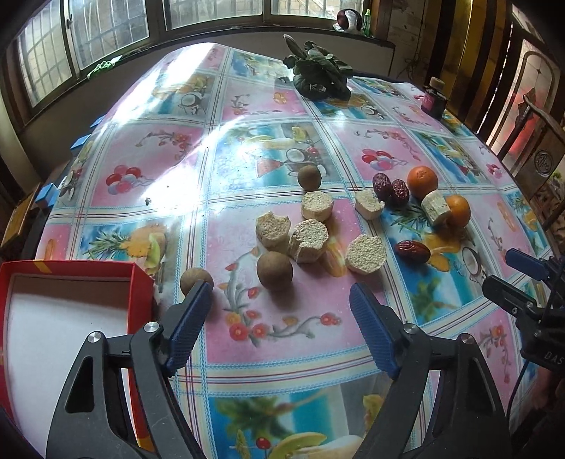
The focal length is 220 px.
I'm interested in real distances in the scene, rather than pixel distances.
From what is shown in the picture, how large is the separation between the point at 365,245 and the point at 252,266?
83 millimetres

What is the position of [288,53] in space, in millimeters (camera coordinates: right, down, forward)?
(47, -959, 892)

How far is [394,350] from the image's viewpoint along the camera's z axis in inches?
2.47

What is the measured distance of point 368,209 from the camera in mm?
168

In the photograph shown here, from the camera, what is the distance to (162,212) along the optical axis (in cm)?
18.4

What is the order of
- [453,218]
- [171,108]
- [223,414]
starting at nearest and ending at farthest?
[223,414], [453,218], [171,108]

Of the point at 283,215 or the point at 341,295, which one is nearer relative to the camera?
the point at 341,295

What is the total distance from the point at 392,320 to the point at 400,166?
0.214 metres

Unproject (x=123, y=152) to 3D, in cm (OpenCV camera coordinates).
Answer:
(-19.4, -9.7, 20.5)

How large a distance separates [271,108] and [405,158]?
211 millimetres

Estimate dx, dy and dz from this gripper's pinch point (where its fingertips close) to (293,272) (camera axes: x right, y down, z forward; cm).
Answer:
(1.0, -0.6, 2.2)

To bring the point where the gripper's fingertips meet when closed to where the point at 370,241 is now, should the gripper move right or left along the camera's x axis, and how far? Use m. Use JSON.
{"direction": "right", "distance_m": 0.066}

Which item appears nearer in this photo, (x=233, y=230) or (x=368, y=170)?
(x=233, y=230)

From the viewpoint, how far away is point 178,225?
175mm

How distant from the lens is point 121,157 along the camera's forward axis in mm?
203

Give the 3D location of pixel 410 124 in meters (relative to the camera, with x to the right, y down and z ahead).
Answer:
(0.233, -0.190, 0.304)

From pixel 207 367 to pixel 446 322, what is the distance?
0.592 feet

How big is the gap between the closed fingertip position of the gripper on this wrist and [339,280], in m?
0.047

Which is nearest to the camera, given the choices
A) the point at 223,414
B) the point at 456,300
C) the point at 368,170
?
the point at 223,414

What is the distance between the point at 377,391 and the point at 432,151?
32.2 centimetres

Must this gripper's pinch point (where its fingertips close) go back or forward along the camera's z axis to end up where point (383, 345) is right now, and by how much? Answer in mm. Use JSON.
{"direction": "back", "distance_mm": 62}

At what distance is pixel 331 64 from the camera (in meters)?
0.309

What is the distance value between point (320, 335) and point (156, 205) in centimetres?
18.3

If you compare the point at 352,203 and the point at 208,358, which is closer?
the point at 208,358

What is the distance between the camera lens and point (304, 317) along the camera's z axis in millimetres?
134

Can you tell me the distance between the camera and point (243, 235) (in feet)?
0.558

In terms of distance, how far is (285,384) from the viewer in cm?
10.9
